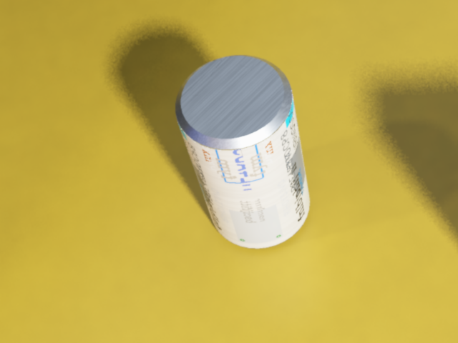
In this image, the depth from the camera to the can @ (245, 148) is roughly 485 mm.
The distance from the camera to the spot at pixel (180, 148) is 637 mm.
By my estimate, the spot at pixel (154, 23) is 706 mm from the camera.
